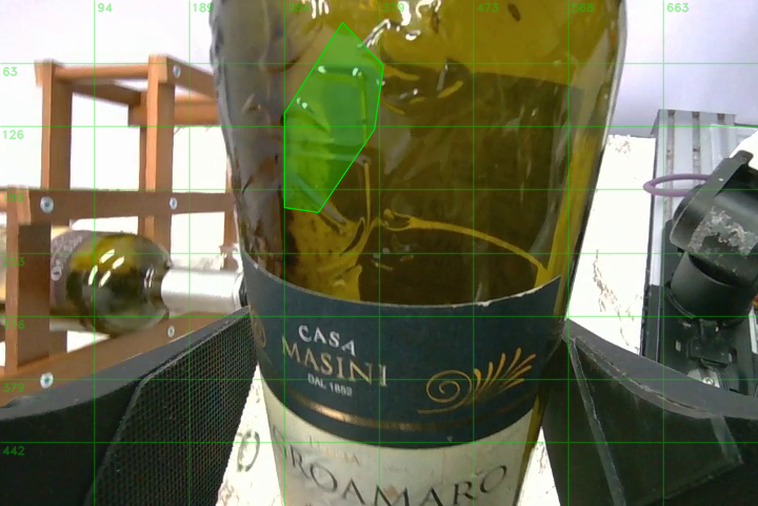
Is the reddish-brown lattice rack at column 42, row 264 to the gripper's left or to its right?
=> I'd say left.
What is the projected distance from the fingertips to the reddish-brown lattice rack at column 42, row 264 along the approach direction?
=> I'd say 9.3 cm.
